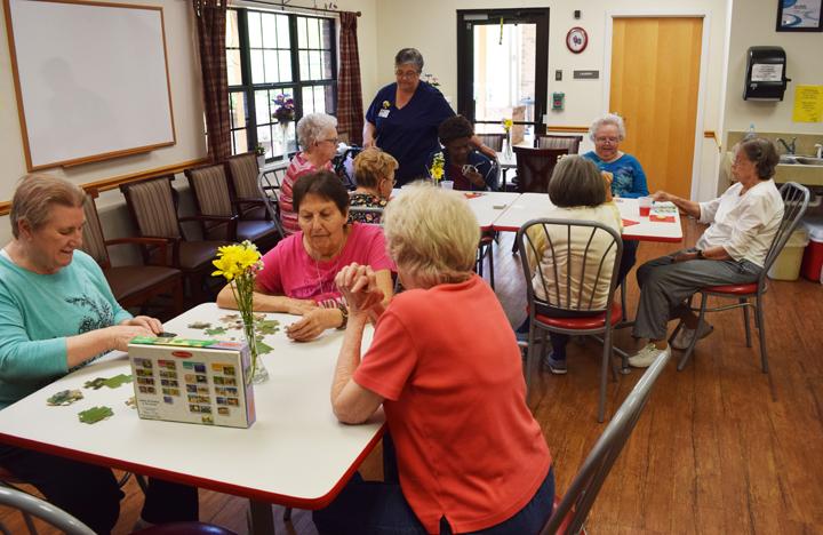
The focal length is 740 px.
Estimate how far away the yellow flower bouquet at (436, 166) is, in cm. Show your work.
Opposite edges: (437, 151), (436, 183)
Actual size ≈ 17.8 cm
Apparent size = sqrt((437 - 436)^2 + (183 - 151)^2) = 32 px
Depth = focal length * actual size / apparent size = 740 * 17.8 / 32 = 411.6 cm
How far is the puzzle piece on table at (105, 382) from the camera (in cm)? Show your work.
Opposite edges: (84, 386), (131, 379)
Actual size ≈ 12.5 cm
Apparent size = sqrt((131 - 84)^2 + (386 - 379)^2) = 48 px
Depth = focal length * actual size / apparent size = 740 * 12.5 / 48 = 192.7 cm
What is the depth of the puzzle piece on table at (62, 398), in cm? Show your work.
Opposite edges: (47, 404), (82, 393)
Actual size ≈ 9.1 cm
Apparent size = sqrt((82 - 47)^2 + (404 - 393)^2) = 37 px
Depth = focal length * actual size / apparent size = 740 * 9.1 / 37 = 182.0 cm
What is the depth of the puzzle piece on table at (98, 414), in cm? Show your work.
Opposite edges: (78, 420), (112, 409)
Actual size ≈ 8.2 cm
Apparent size = sqrt((112 - 78)^2 + (420 - 409)^2) = 36 px
Depth = focal length * actual size / apparent size = 740 * 8.2 / 36 = 168.6 cm
